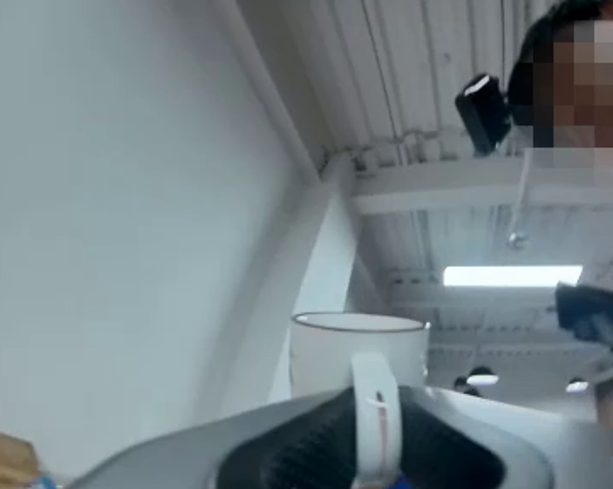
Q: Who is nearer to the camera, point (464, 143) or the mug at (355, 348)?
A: The mug at (355, 348)
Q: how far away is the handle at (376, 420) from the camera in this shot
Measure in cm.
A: 8.1 cm
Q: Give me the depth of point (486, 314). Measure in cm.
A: 303.4 cm
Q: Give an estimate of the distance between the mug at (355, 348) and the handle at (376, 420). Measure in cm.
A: 2.9 cm
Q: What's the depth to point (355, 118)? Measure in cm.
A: 175.7 cm
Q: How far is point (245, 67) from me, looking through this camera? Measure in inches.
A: 50.2 in
